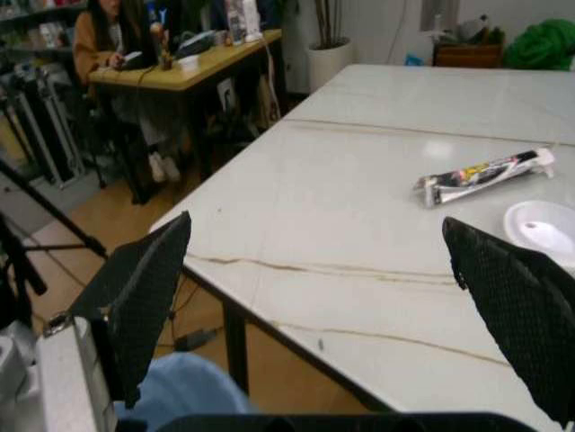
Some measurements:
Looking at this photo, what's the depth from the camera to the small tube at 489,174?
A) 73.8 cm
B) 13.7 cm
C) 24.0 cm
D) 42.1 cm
D
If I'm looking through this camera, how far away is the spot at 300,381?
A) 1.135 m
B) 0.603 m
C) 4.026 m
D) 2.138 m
A
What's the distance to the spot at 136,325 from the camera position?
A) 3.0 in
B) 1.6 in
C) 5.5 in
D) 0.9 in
A
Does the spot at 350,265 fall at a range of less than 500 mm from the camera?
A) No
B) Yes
B
